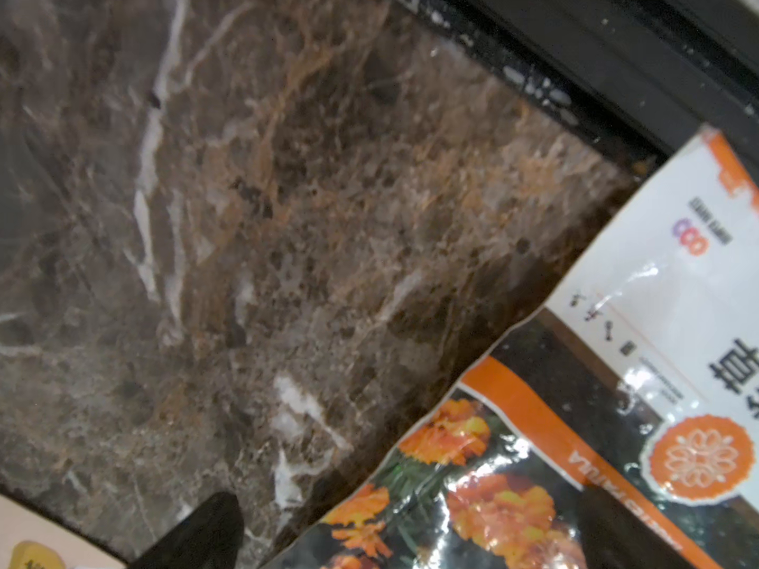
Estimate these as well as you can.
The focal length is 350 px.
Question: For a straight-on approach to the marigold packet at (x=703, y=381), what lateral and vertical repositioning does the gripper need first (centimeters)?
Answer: right 6.6, then up 3.8

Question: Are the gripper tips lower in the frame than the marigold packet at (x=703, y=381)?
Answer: yes

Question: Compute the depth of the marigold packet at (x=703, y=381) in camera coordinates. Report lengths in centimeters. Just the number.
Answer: 8.0

